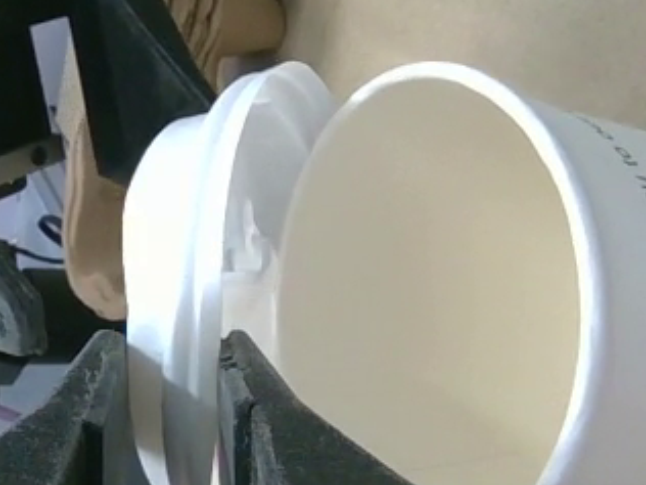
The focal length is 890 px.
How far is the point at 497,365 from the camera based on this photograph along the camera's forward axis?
0.202 metres

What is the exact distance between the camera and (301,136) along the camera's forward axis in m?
0.169

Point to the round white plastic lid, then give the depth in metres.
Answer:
(176, 262), 0.140 metres

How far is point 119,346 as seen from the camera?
0.441 feet

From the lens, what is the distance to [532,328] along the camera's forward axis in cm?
20.5

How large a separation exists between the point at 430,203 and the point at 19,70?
139 mm

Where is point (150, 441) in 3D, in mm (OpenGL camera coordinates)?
(-28, -32, -142)

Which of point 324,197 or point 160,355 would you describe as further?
point 324,197

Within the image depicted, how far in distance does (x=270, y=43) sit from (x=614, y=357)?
313mm

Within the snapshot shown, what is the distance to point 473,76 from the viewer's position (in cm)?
15.7

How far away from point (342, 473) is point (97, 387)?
39 mm

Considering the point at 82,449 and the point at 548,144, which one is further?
the point at 548,144

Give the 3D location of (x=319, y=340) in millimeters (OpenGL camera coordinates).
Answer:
(-1, -20, -181)

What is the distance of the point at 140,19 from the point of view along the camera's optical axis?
234 mm

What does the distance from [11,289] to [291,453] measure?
0.101m

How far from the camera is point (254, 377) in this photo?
0.390 ft

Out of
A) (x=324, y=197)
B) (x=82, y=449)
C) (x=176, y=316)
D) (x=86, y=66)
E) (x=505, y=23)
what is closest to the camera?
(x=82, y=449)

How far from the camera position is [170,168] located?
0.147 meters
